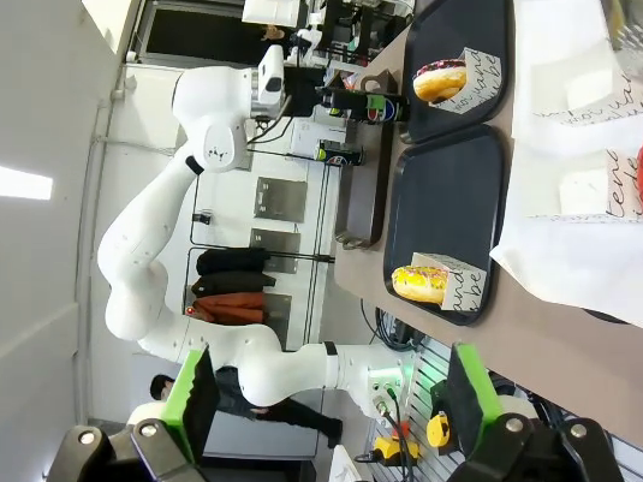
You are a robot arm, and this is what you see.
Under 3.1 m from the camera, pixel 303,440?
No.
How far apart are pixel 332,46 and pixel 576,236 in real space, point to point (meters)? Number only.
3.03
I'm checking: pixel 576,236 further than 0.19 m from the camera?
Yes.
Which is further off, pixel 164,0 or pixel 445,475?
pixel 164,0
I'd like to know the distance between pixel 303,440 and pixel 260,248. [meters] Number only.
2.07
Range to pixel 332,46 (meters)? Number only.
3.01
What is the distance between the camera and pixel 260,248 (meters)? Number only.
4.35
